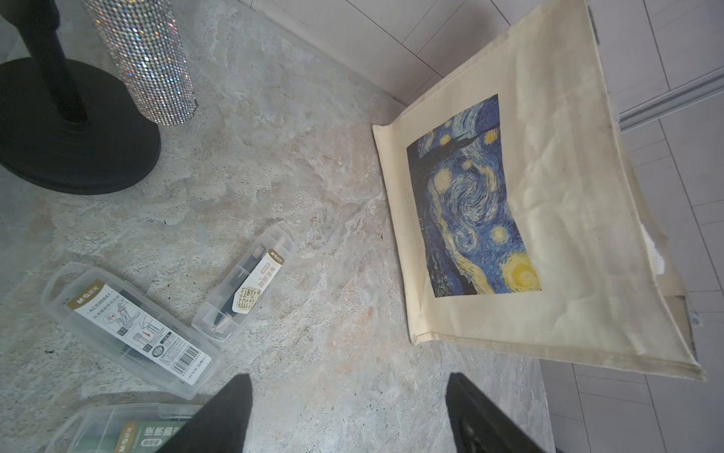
**Suppose the right side of the image were blacked out. Would the handle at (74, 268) be hidden?
A: yes B: no**
B

**If an object sitting exactly at the photo's centre swapped places with the canvas bag at (539, 271), which way would the canvas bag at (539, 271) move, right or left?
A: left B: right**
A

**Scanning the image from right to left, would you reach the glittery tumbler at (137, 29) after or before the gripper?
A: before B: after**
B

**Would a depth camera at this viewpoint give the glittery tumbler a lesser depth reading than the handle?
A: no B: yes**
B

**Is the claim 'the black stand at (79, 142) is not on the right side of the photo' correct?
A: no B: yes**
B

**To make 'the handle is ___ the camera than the glittery tumbler' false, which would you put in the blank, farther from or closer to?
A: closer to B: farther from**
A

